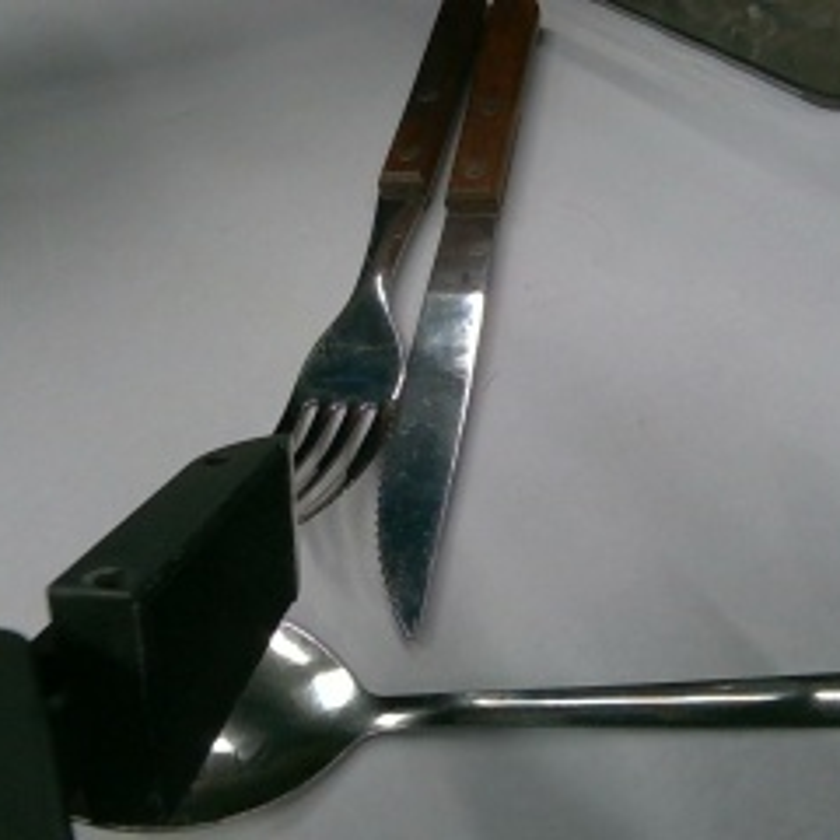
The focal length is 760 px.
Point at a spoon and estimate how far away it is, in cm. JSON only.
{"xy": [302, 715], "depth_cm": 12.1}
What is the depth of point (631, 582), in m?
0.130
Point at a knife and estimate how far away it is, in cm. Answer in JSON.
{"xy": [421, 446], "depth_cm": 14.8}
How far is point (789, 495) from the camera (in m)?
0.137
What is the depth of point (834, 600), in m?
0.125
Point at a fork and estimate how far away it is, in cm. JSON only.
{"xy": [351, 376], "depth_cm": 16.1}
